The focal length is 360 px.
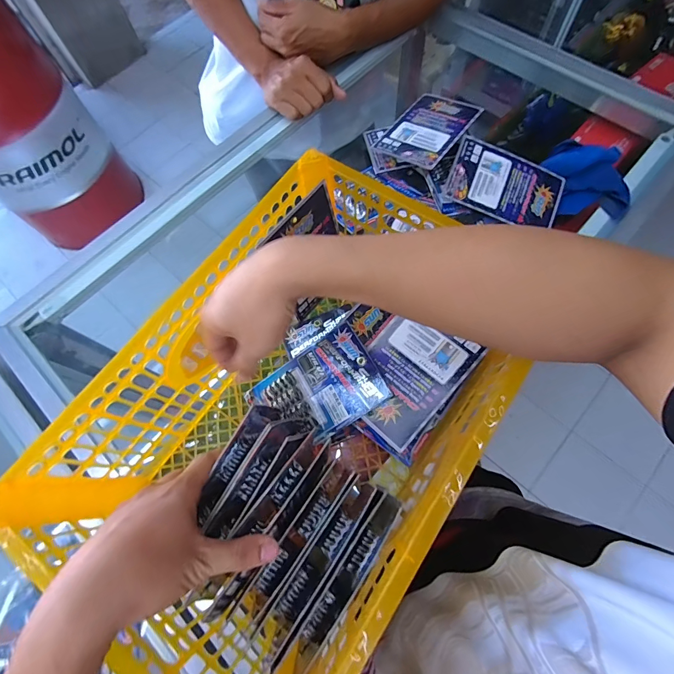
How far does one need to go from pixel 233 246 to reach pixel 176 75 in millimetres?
2283

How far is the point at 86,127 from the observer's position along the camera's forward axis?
1.51 meters

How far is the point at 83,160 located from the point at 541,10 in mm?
1973

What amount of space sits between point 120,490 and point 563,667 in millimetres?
400

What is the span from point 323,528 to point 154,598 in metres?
0.14

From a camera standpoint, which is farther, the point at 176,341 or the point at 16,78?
the point at 16,78

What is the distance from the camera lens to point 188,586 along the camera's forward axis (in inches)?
9.75

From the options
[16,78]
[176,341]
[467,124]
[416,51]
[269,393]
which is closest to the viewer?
[176,341]

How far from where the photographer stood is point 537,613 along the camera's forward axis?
24.7 cm

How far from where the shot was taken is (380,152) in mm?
543

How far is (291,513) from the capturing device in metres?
0.33

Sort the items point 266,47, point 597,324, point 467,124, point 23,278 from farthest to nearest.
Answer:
point 23,278, point 266,47, point 467,124, point 597,324

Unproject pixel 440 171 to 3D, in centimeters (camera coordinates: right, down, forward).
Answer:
(15.6, -24.9, 54.9)

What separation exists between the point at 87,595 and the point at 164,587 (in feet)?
0.15

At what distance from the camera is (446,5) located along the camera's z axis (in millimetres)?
719

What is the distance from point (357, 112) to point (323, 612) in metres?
0.90

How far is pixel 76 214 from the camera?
1.70 m

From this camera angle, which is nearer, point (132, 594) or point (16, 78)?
point (132, 594)

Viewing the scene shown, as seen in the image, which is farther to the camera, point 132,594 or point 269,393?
point 269,393

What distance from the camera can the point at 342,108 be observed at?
79.5 cm

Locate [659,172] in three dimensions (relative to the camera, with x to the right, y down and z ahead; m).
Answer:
(0.490, -0.250, 0.553)

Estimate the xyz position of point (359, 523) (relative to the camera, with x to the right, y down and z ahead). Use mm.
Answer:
(20, 163, 318)

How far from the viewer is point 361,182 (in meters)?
0.35
